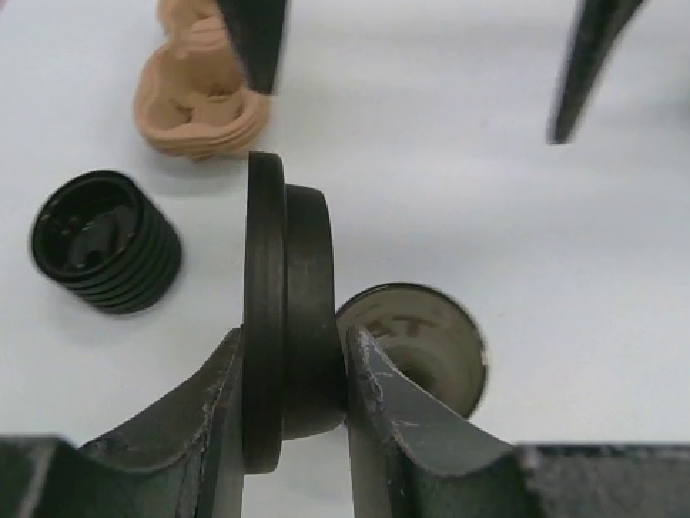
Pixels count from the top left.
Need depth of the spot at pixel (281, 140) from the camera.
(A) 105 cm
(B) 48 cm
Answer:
B
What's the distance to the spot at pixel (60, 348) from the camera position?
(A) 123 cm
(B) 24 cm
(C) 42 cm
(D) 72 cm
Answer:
C
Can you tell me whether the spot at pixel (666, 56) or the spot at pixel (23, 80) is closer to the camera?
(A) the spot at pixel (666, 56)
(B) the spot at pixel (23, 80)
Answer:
A
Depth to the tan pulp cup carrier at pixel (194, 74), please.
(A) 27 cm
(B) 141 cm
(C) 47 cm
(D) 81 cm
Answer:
C
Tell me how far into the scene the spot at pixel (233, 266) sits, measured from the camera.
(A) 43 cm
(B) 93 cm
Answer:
A
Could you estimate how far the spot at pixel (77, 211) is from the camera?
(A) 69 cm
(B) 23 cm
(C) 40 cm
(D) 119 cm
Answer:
C
